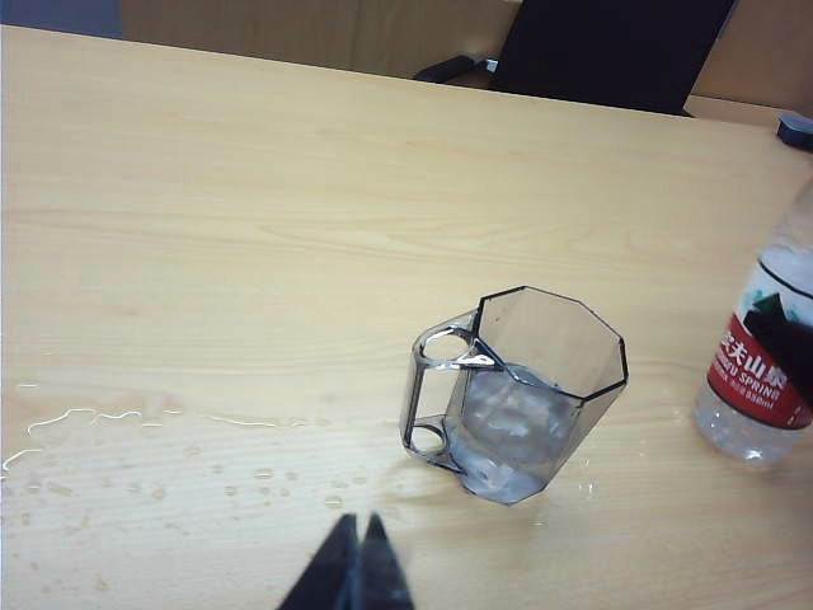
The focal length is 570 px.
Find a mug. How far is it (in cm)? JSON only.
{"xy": [521, 394], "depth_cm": 26.2}
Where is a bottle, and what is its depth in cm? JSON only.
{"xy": [756, 381], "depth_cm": 35.8}
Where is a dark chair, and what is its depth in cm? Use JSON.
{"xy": [610, 51], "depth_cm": 137.1}
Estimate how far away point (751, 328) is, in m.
0.355
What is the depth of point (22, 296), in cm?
36.8
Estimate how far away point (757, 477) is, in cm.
38.0
